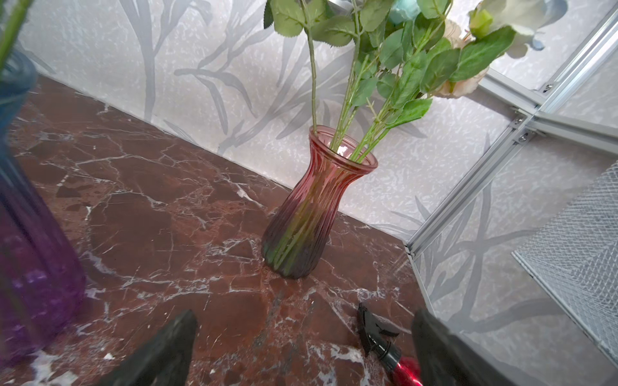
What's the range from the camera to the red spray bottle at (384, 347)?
0.301m
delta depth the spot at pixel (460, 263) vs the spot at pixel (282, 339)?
0.210m
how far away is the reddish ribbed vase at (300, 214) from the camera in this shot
0.317m
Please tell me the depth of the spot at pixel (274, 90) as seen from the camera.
0.517m
